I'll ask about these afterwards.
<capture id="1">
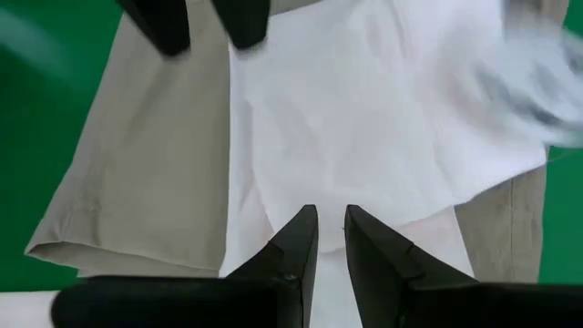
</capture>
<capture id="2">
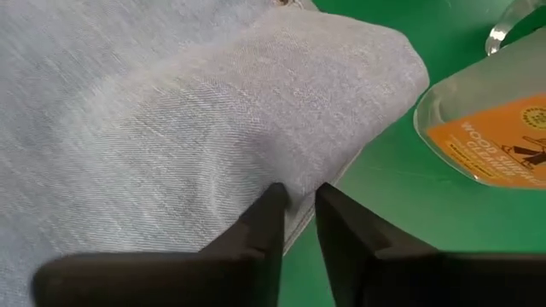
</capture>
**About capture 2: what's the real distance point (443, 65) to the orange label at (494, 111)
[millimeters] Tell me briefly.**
Point (443, 65) and the orange label at (494, 111) are 83 mm apart.

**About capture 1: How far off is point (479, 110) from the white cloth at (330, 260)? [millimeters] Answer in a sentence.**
The white cloth at (330, 260) and point (479, 110) sit about 101 mm from each other.

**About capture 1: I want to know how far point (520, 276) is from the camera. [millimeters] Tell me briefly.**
Point (520, 276) sits 138 mm from the camera.

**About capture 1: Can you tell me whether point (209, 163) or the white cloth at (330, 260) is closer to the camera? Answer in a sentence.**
Between point (209, 163) and the white cloth at (330, 260), the one closer to the camera is the white cloth at (330, 260).

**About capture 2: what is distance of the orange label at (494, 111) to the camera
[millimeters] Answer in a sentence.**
The distance between the lens and the orange label at (494, 111) is 134 mm.

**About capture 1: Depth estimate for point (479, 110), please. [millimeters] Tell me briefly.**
From the lens, point (479, 110) is about 142 mm away.

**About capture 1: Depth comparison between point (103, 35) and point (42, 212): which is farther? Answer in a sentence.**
As for point (103, 35) and point (42, 212), the farther away is point (103, 35).

